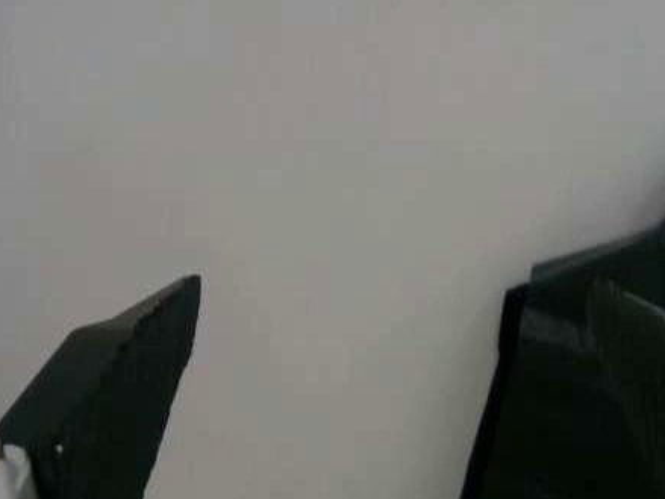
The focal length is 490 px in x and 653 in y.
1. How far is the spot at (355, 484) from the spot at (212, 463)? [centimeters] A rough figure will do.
16
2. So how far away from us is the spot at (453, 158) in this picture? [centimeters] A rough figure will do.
47
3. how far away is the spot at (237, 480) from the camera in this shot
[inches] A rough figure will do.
21
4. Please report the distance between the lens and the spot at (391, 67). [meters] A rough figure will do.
0.46
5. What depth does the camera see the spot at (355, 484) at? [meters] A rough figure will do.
0.52
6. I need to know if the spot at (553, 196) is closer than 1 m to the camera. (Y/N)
Y.
